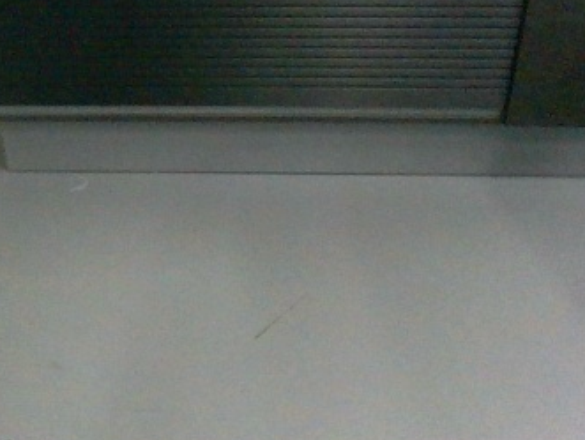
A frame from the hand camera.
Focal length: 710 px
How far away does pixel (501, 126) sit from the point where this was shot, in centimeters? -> 176
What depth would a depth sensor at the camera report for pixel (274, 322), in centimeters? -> 122
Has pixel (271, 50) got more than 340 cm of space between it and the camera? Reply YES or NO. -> NO.
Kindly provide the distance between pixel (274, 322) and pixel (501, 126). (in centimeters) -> 84
